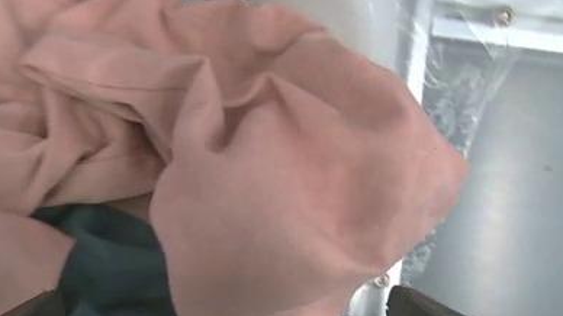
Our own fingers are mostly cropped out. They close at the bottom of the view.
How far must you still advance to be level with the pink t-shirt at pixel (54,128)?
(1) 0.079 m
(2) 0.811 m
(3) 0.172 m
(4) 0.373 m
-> 1
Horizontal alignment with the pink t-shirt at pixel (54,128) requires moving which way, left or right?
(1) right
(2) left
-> 2
